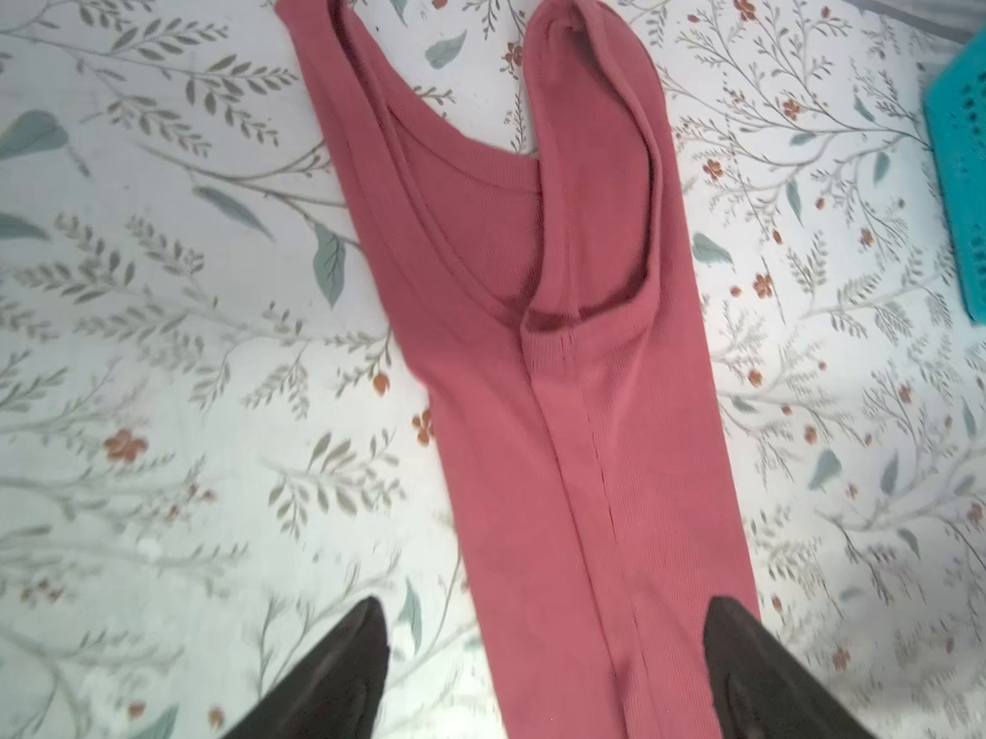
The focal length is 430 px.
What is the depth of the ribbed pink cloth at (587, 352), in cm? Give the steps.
True span ≈ 17.1 cm
Edges: (431, 402), (701, 317)
Span in pixels = sqrt((701 - 431)^2 + (402 - 317)^2) = 283 px
Depth = focal length * true span / span in pixels = 430 * 17.1 / 283 = 26.0 cm
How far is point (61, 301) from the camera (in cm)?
18.3
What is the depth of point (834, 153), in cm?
32.1
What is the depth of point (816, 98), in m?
0.32
